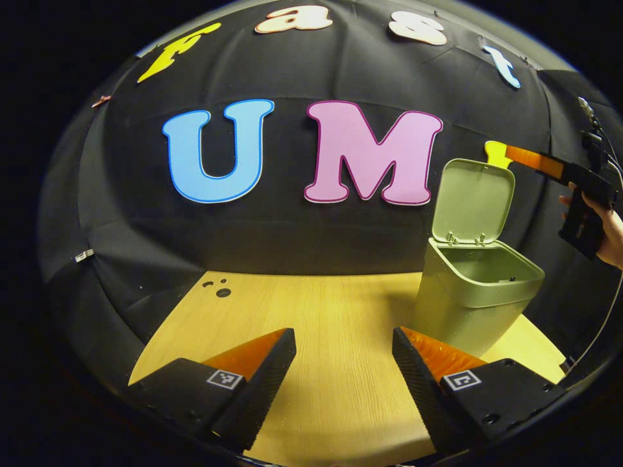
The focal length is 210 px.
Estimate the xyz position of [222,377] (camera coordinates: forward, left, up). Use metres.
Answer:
(0.067, 0.045, -0.074)

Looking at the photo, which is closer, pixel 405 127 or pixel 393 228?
pixel 405 127

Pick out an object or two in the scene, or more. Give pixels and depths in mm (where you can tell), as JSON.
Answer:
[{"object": "cable", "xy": [620, 285]}, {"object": "pale green garbage bin", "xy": [473, 292], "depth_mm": 210}, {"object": "wooden table", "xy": [327, 311], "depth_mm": 543}]

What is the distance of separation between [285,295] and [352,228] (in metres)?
0.32

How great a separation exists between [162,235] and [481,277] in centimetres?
98.1

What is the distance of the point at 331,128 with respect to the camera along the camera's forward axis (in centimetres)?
43.7

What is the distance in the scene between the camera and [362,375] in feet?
1.06

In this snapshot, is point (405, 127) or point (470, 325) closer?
point (470, 325)

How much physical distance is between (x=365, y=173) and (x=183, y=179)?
0.50 m

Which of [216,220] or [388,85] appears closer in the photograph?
[388,85]

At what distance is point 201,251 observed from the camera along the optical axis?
663 mm

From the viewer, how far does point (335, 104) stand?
40.7 centimetres

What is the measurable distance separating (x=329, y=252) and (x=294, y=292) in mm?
184

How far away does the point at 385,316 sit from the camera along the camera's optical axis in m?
0.50

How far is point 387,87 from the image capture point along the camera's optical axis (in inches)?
14.69

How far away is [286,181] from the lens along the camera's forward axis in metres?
0.51

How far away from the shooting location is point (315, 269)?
2.260ft

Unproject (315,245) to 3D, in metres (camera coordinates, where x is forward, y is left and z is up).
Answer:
(0.624, -0.010, -0.041)
